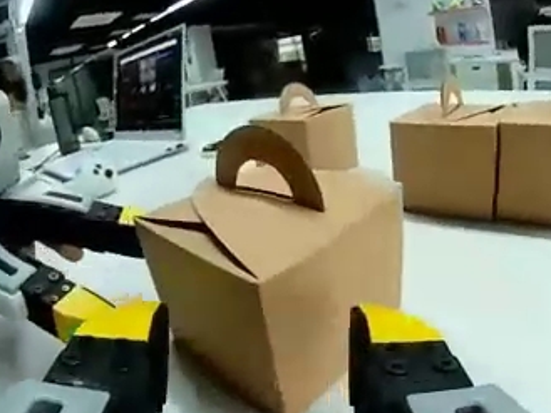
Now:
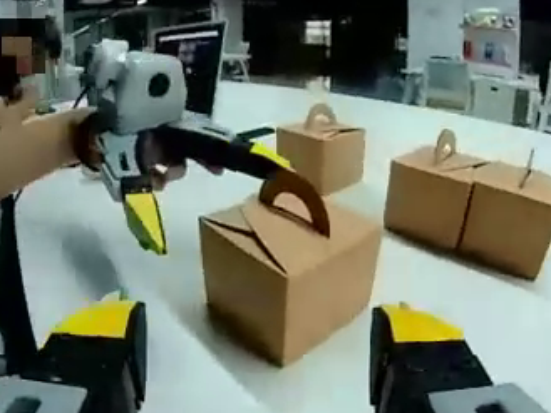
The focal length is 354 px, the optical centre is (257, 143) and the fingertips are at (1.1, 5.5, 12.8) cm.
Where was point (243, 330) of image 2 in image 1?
[227, 376]
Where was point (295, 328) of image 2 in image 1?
[292, 358]
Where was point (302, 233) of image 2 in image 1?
[281, 213]
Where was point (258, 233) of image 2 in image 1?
[211, 224]
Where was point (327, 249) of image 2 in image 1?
[323, 228]
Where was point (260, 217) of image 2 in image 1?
[218, 204]
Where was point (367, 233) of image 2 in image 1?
[382, 197]
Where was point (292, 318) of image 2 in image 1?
[280, 344]
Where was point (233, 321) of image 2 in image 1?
[213, 366]
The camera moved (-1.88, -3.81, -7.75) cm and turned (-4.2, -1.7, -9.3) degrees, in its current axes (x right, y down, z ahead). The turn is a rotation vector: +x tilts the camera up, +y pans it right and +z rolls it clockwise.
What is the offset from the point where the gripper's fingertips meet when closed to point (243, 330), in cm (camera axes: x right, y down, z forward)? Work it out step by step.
In image 1: (227, 376)
Lens distortion: too large to triangulate
Depth ≈ 23.2 cm
Right of the camera ≈ -1.0 cm
Down from the camera ≈ 13.6 cm
From the fingertips = (right, down, depth) - fingertips = (-1.0, 13.6, 23.2) - (1.1, 5.5, 12.8) = (-2.1, 8.1, 10.4) cm
Would closing now pinch that exact spot? no
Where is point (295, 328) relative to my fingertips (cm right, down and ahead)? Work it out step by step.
In image 1: (292, 358)
Lens distortion: too large to triangulate
Depth ≈ 19.8 cm
Right of the camera ≈ 2.3 cm
Down from the camera ≈ 11.6 cm
From the fingertips = (right, down, depth) - fingertips = (2.3, 11.6, 19.8) - (1.1, 5.5, 12.8) = (1.2, 6.1, 7.0) cm
Would closing now pinch that exact spot? no
